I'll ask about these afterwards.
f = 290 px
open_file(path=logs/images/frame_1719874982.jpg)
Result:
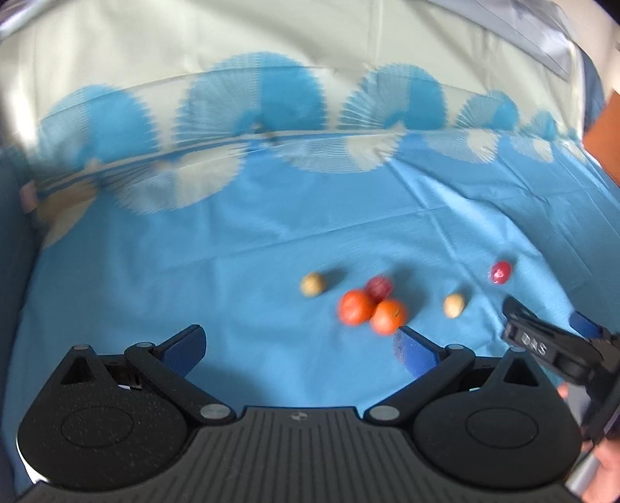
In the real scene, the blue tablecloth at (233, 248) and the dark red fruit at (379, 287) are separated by 0.185 m, point to point.
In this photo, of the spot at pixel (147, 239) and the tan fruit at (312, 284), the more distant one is the spot at pixel (147, 239).
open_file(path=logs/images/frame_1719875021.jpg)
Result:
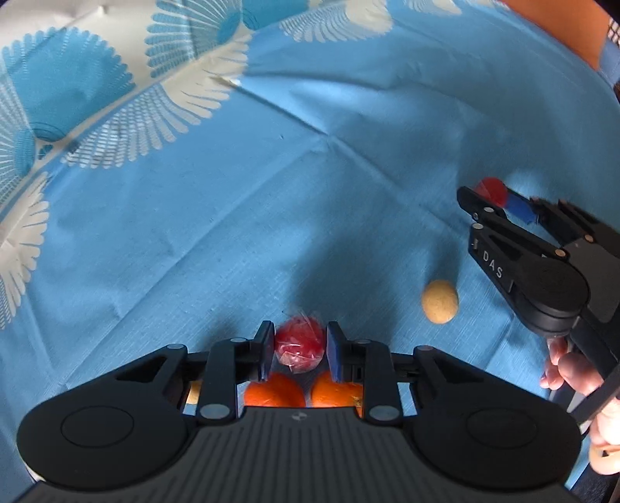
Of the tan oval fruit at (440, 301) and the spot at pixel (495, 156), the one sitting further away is the spot at pixel (495, 156).
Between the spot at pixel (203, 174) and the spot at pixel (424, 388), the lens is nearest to the spot at pixel (424, 388).
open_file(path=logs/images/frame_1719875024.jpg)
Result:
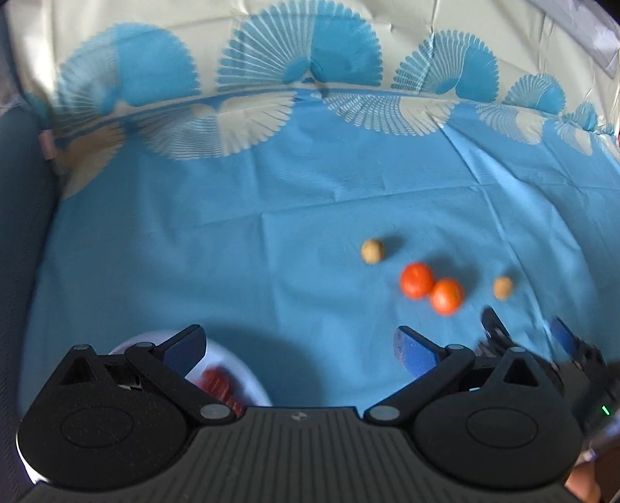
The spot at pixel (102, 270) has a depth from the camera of 0.287 m.
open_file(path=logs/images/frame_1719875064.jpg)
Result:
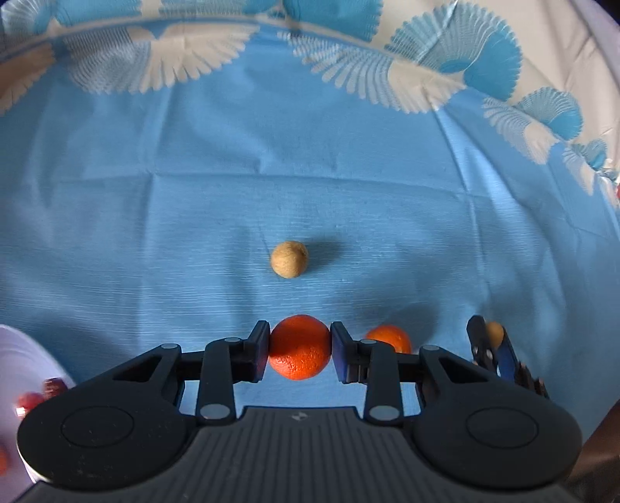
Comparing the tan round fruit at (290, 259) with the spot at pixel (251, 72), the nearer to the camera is the tan round fruit at (290, 259).
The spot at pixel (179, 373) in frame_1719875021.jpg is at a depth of 0.081 m.
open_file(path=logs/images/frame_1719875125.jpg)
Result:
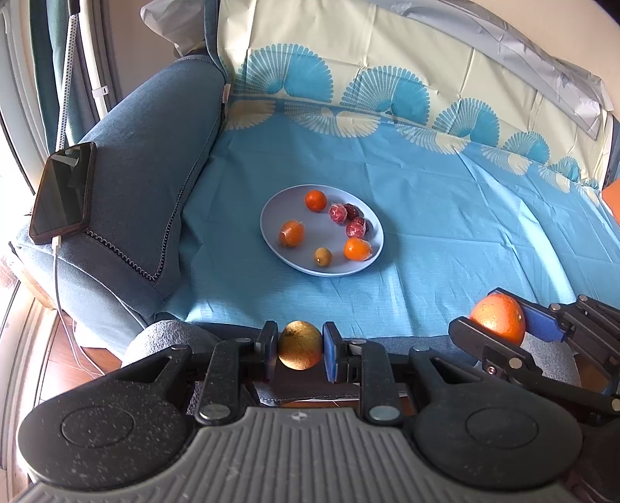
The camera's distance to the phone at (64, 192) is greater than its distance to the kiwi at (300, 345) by 0.105 m.
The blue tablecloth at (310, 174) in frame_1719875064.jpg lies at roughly 0.238 m from the camera.
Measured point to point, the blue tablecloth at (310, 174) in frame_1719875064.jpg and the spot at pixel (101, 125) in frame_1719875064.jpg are 0.211 m apart.
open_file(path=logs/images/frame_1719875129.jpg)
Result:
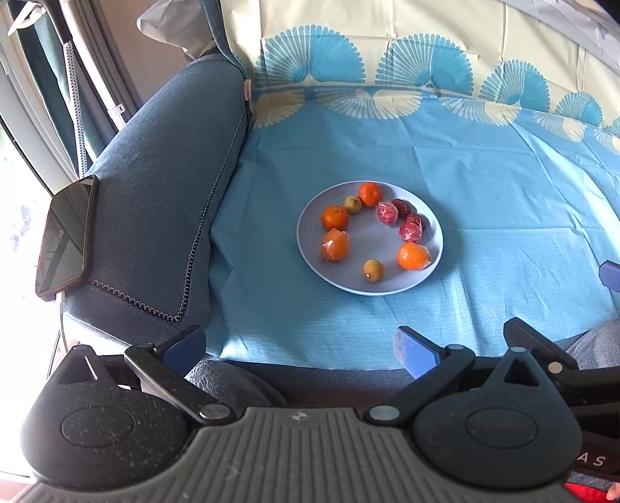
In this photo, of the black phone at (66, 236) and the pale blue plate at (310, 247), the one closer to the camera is the black phone.
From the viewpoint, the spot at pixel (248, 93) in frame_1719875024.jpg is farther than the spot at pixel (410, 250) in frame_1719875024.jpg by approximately 0.086 m.
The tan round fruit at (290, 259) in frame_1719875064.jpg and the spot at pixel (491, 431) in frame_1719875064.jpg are 0.161 m apart.
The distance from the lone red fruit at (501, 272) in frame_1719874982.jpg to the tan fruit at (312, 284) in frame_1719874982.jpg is 0.251 m.
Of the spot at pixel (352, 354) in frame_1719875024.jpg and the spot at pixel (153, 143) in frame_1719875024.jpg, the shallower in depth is the spot at pixel (352, 354) in frame_1719875024.jpg.
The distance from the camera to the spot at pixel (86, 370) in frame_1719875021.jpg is 0.164 m.
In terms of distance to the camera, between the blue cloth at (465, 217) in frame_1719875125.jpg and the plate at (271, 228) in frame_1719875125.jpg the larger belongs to the blue cloth.
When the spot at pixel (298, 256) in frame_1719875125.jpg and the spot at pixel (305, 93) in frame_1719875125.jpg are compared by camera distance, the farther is the spot at pixel (305, 93) in frame_1719875125.jpg.
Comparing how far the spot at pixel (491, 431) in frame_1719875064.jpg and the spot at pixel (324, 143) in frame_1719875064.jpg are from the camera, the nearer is the spot at pixel (491, 431) in frame_1719875064.jpg.
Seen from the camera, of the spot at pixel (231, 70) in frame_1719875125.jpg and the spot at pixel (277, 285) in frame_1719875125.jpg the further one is the spot at pixel (231, 70) in frame_1719875125.jpg.
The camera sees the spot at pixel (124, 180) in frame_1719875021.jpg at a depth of 0.225 m.
